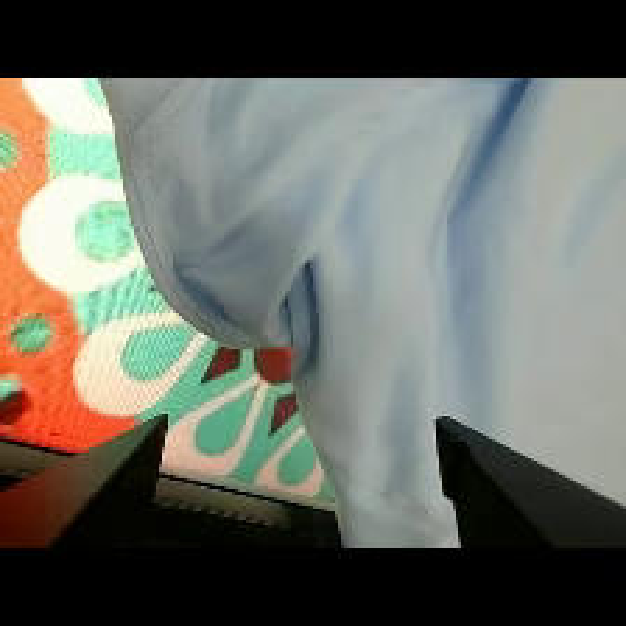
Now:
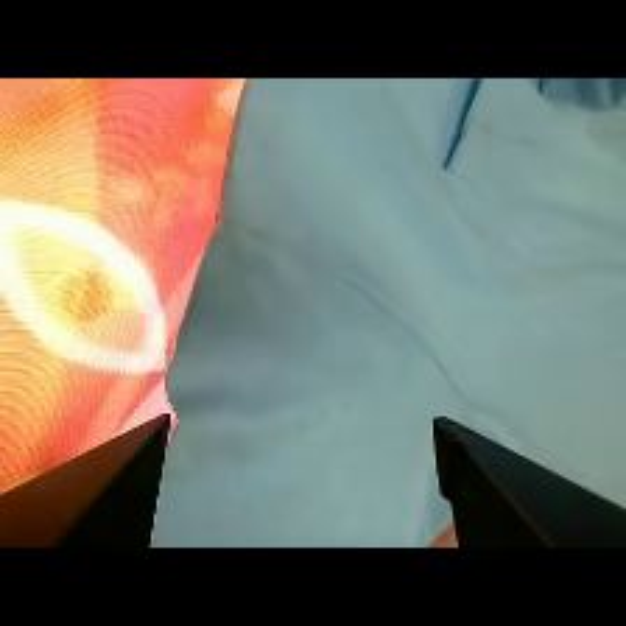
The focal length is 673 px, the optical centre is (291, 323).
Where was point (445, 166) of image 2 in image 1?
out of view
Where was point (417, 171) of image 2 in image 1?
out of view
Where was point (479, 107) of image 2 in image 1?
out of view
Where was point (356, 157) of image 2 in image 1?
out of view
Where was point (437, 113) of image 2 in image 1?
out of view
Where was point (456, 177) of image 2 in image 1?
out of view
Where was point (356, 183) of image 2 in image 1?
out of view
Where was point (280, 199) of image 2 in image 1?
out of view
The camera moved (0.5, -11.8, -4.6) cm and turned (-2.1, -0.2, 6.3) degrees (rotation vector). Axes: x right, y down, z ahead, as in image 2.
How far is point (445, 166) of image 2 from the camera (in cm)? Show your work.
In image 1: out of view, so can't triangulate
Depth ≈ 30.9 cm
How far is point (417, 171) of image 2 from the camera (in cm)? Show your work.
In image 1: out of view, so can't triangulate
Depth ≈ 30.0 cm
